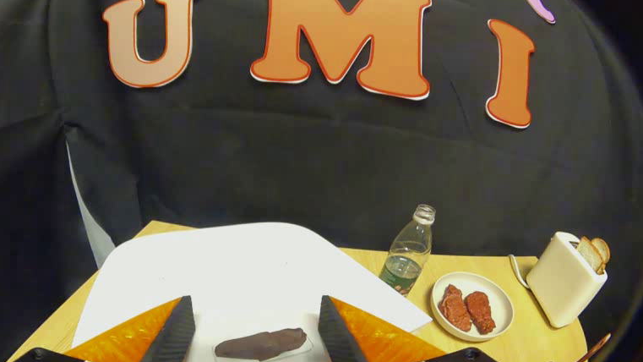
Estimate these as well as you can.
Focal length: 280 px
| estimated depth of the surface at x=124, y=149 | 65.9 centimetres |
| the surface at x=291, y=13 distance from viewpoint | 43.9 centimetres |
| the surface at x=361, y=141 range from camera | 55.8 centimetres |
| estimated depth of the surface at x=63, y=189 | 56.8 centimetres |
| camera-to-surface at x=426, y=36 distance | 45.3 centimetres |
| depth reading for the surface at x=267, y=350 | 11.6 centimetres |
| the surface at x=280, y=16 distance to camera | 44.2 centimetres |
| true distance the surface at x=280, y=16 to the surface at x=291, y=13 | 2.5 centimetres |
